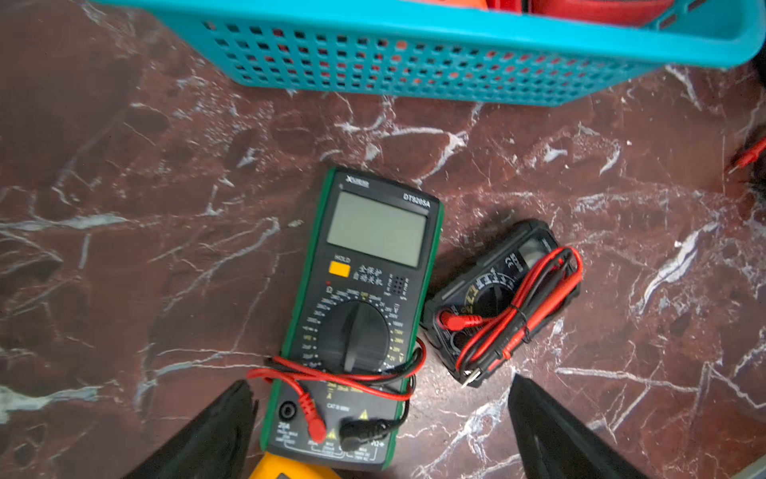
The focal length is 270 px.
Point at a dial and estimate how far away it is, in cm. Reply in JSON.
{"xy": [355, 328], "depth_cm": 16.5}
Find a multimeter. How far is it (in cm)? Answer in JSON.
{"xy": [371, 255], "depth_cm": 18.0}
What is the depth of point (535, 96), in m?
0.21
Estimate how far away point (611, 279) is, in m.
0.24
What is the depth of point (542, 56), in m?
0.15
